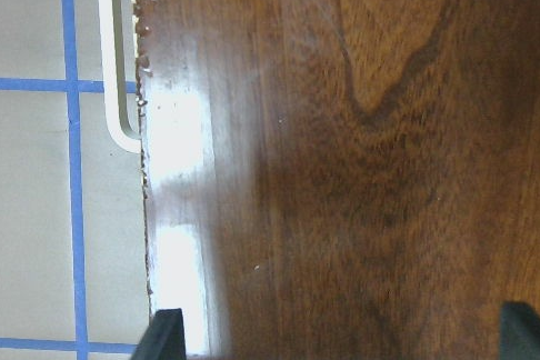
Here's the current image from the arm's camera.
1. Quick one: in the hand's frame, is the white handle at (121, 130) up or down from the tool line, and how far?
Shift 4.4 centimetres up.
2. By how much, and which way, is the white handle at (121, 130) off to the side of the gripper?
Just about 11.0 centimetres left.
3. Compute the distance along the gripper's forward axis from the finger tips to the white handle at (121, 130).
The white handle at (121, 130) is 12.7 centimetres ahead.
